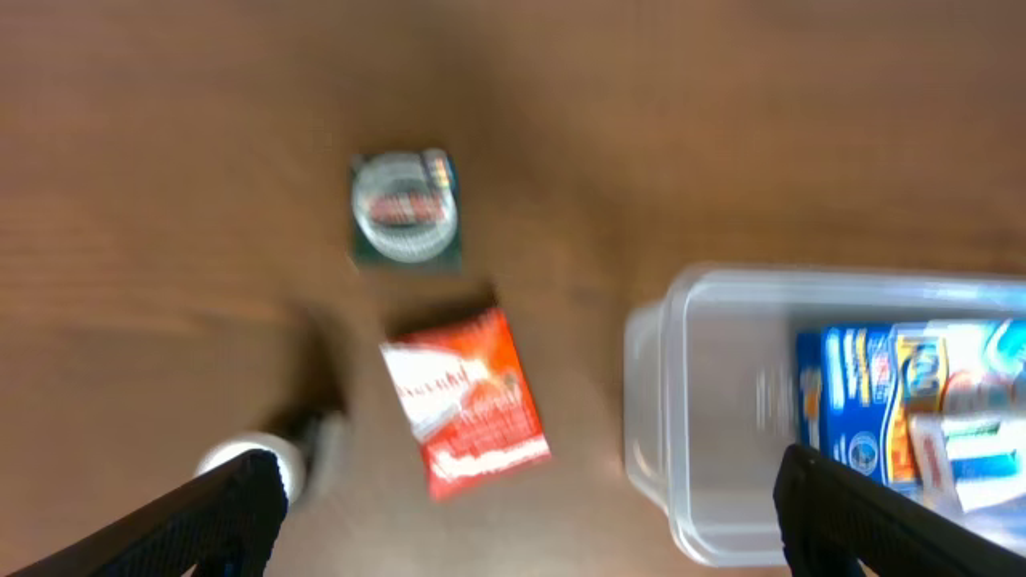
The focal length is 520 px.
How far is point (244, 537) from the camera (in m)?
0.08
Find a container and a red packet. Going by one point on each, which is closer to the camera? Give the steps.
Container: pixel (710, 435), depth ≈ 33.1 cm
Red packet: pixel (454, 363), depth ≈ 28.3 cm
Depths: 28.3 < 33.1
Closer to the camera: red packet
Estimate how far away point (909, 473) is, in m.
0.31
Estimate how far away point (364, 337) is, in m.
0.31
